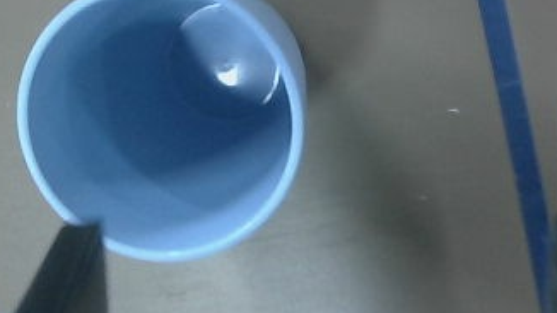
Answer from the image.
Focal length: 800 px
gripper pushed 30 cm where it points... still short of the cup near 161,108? no
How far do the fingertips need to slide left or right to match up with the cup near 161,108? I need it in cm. left 5.5 cm
